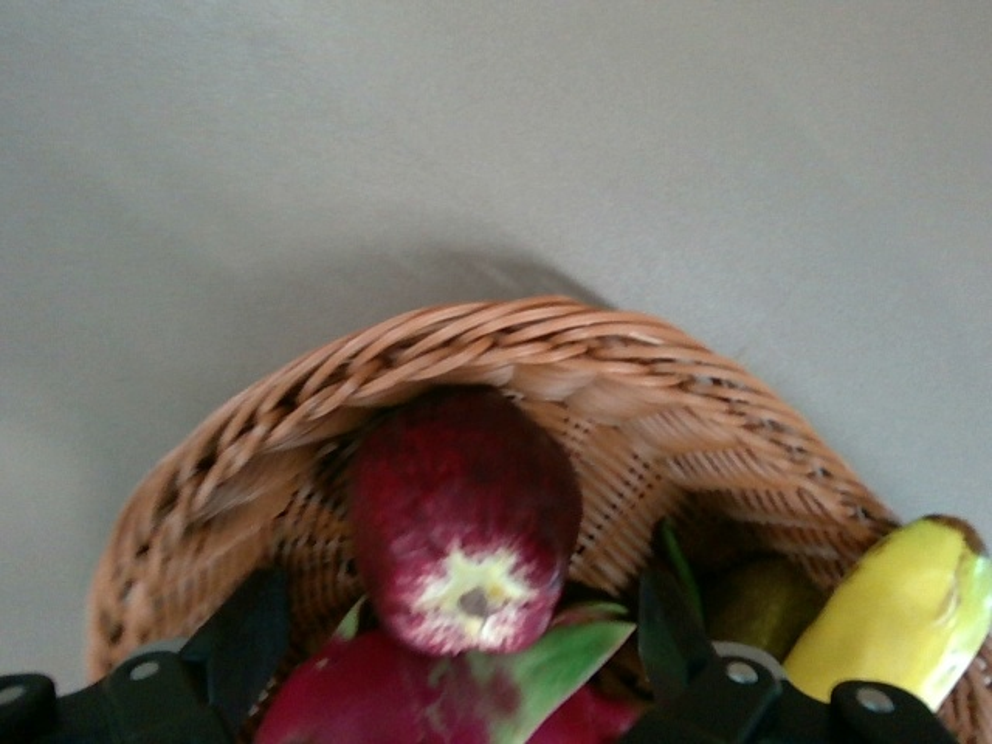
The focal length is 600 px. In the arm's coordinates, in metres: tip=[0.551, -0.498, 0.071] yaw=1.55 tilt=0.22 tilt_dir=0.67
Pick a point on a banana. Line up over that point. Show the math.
Banana: pixel (904, 623)
Where the gripper would land: (463, 605)
Offset right in the picture ~ 0.121 m
Offset up in the picture ~ -0.008 m
Picture right, in the arm's axes = (cos(yaw), sin(yaw)) = (cos(1.55), sin(1.55)) = (0.021, 1.000)
Picture up, in the arm's axes = (-sin(yaw), cos(yaw)) = (-1.000, 0.021)
Move = offset right * picture right + offset up * picture up = 0.121 * (0.021, 1.000) + (-0.008) * (-1.000, 0.021) = (0.011, 0.121) m
New position = tip + move = (0.551, -0.498) + (0.011, 0.121) = (0.562, -0.377) m
Distance to move = sqrt(0.011**2 + 0.121**2) = 0.121 m
Lined up before moving (within 0.02 m)? 0.121 >= 0.02, so no
